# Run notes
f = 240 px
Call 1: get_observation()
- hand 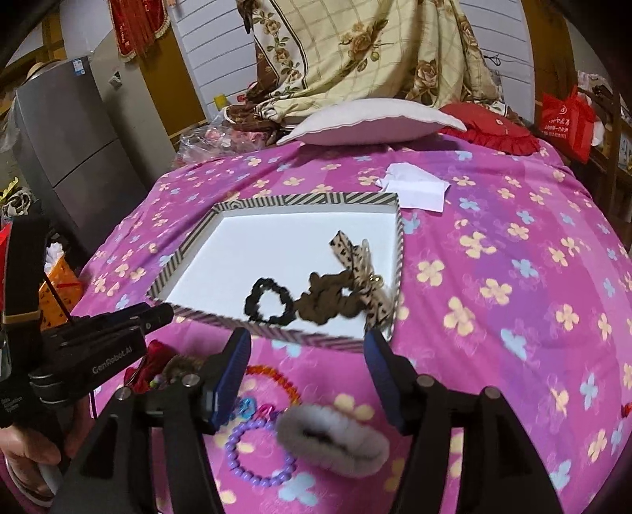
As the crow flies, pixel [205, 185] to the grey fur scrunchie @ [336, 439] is 69.4 cm.
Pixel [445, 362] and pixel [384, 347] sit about 14.1 cm from each other.
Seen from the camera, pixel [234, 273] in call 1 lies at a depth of 33.7 cm.
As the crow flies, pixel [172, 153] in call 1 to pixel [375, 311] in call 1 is 171.1 cm.
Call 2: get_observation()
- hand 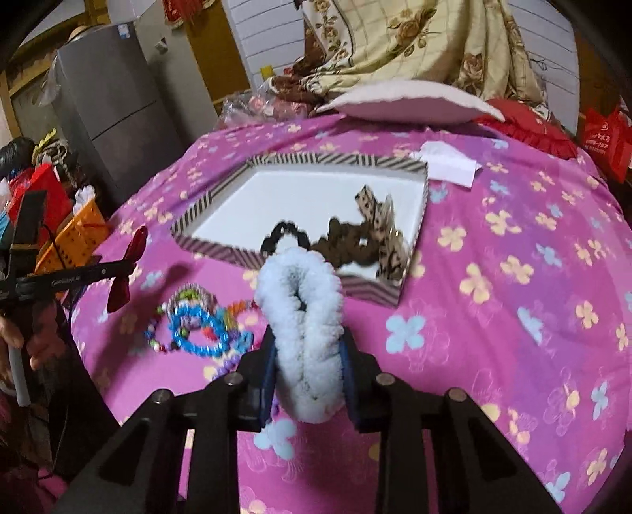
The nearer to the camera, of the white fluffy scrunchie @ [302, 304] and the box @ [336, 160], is the white fluffy scrunchie.
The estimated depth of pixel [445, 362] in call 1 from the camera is 18.4 cm.
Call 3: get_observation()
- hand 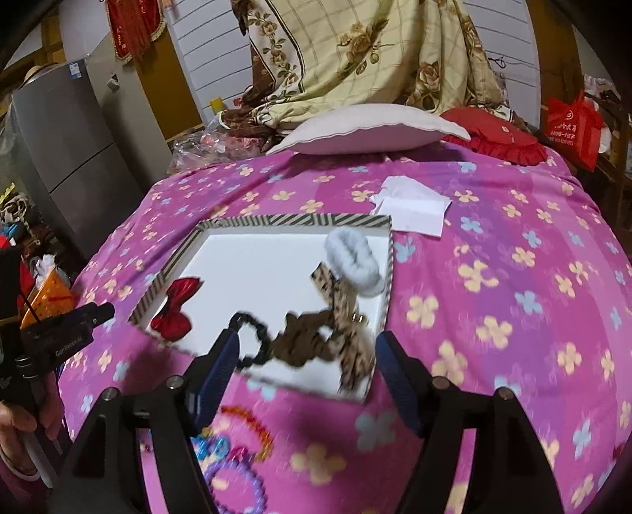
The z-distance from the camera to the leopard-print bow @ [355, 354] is 18.3 cm.
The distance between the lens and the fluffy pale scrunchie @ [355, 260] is 24.5 cm.
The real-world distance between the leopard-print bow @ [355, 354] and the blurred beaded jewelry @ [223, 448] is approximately 15.7 cm.
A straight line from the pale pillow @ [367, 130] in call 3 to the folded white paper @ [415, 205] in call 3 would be 20.5 cm long.
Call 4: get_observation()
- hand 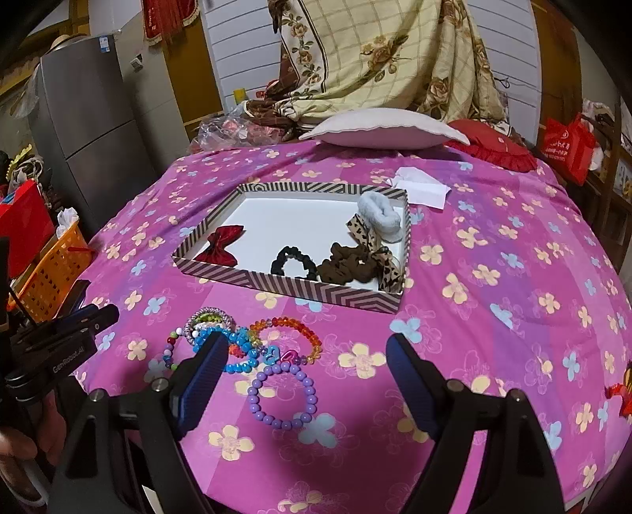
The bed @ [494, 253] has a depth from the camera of 28.3 cm.
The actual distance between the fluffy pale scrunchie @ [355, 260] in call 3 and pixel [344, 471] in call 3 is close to 20.2 cm.
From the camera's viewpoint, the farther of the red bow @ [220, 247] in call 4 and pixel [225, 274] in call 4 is the red bow @ [220, 247] in call 4.
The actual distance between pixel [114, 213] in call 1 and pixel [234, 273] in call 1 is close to 130.5 cm.
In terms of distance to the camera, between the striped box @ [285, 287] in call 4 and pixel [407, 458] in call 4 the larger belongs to the striped box @ [285, 287] in call 4.
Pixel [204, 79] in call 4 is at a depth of 98.4 cm.
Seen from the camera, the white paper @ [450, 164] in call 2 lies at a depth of 30.2 cm.
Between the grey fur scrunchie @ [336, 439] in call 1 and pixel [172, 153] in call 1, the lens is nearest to the grey fur scrunchie @ [336, 439] in call 1.
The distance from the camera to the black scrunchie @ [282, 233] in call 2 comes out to 29.8 cm.
